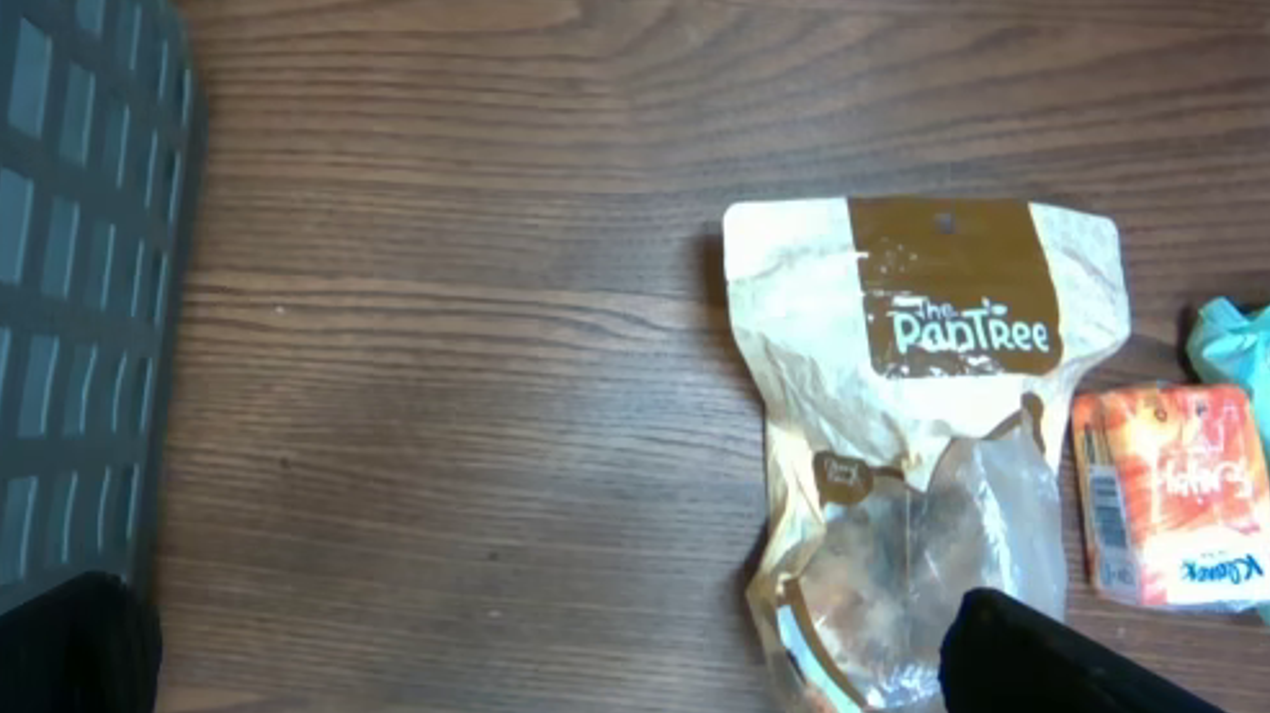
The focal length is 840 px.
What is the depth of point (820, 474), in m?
0.303
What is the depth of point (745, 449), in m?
0.323
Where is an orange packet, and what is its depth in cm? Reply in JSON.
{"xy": [1170, 459], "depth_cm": 29.1}
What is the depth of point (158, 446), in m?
0.319
